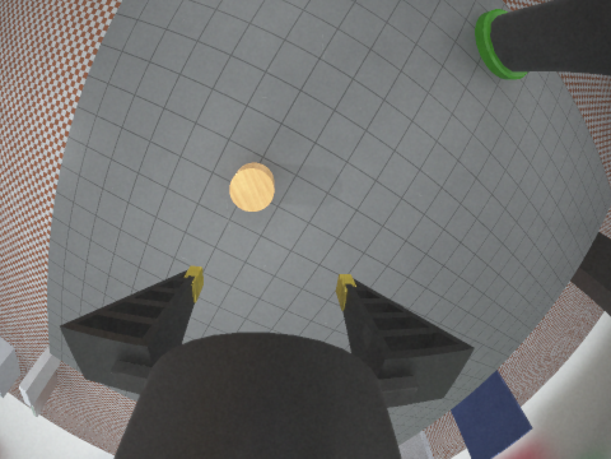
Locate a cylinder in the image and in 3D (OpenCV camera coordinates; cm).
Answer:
[252, 188], at (-4.9, -3.9, 25.8)

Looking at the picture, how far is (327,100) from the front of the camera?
0.263 meters

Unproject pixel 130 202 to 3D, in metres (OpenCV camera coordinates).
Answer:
(-0.200, -0.032, 0.280)

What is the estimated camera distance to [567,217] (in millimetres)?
356

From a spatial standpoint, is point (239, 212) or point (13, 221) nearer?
point (239, 212)

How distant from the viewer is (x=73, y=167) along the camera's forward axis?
0.831ft

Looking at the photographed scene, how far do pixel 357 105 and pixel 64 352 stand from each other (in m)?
0.647

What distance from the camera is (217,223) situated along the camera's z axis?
30.2 centimetres

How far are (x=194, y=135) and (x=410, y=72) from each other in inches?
9.40

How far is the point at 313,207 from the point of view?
0.306 metres

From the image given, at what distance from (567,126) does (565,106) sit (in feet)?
0.105

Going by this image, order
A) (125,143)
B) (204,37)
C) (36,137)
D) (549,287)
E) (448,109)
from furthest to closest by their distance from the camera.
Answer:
(36,137), (549,287), (448,109), (125,143), (204,37)

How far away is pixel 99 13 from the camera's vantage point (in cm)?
76.4

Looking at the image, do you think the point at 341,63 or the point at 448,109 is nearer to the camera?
the point at 341,63

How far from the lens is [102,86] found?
224mm

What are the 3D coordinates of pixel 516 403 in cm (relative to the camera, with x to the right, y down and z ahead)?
(176.4, 137.2, 155.1)

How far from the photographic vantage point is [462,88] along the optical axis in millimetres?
267

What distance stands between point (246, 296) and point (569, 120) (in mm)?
564
